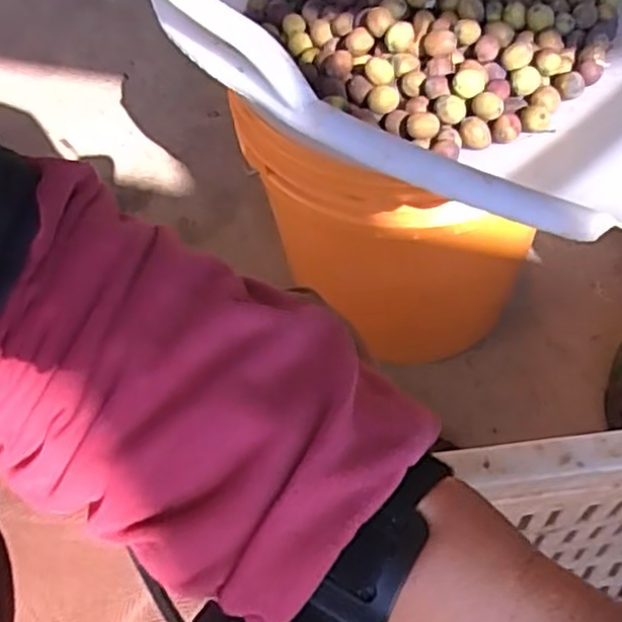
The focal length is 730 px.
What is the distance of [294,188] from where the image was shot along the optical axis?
577 millimetres

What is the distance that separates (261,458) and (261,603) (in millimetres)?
42

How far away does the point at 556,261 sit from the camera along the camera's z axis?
0.88 metres

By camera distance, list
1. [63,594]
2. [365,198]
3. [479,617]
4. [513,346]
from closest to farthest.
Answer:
[479,617] → [63,594] → [365,198] → [513,346]

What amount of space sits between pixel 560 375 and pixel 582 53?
434mm

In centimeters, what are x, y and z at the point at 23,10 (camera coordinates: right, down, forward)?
(-51.5, -54.0, 129.5)

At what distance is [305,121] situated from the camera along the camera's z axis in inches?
15.01

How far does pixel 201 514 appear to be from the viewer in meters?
0.25

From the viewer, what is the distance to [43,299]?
25.1 cm

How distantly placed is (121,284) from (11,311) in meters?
0.04

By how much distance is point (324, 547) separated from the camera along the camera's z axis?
0.23 m

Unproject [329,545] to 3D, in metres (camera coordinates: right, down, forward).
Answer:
(0.006, 0.069, 0.228)

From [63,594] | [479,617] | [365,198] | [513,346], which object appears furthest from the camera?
[513,346]

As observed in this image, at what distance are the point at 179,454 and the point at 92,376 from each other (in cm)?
3.8

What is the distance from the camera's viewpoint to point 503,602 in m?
0.22

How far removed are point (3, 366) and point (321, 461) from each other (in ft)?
0.36

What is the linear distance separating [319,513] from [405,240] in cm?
37.0

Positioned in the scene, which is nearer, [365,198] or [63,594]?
[63,594]

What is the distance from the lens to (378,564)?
0.772 ft

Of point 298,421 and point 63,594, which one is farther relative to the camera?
point 63,594

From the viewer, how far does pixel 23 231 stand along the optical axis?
24.6 cm

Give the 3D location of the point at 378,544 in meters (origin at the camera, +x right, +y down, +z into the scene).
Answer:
(0.021, 0.071, 0.236)

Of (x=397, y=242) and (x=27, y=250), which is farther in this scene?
(x=397, y=242)
